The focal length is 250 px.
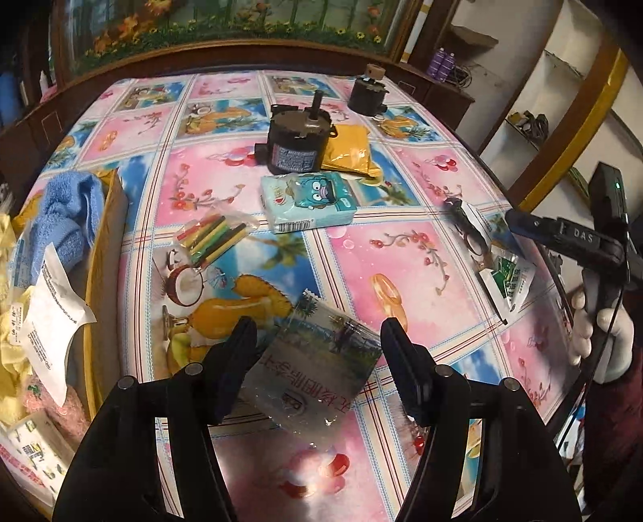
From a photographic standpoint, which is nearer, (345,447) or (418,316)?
(345,447)

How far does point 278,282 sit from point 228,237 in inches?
2.10

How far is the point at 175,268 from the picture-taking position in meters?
0.166

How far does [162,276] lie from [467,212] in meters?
0.295

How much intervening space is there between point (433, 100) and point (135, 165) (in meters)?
1.530

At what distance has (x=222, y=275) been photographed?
0.172 meters

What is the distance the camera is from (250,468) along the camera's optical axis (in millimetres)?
108

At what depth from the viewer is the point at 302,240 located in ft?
0.665

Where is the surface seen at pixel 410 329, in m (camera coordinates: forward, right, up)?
(0.181, 0.073, -0.053)

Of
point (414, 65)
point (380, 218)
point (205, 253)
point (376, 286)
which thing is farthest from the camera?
point (414, 65)

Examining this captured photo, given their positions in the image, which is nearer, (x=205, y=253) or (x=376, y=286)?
(x=205, y=253)

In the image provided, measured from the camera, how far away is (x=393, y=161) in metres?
0.304

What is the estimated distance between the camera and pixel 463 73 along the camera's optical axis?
102.7cm

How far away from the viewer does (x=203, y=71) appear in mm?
393

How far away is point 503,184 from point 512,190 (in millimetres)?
109

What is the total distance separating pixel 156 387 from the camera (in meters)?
0.063

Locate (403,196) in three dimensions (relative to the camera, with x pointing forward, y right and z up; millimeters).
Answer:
(266, 98, 75)
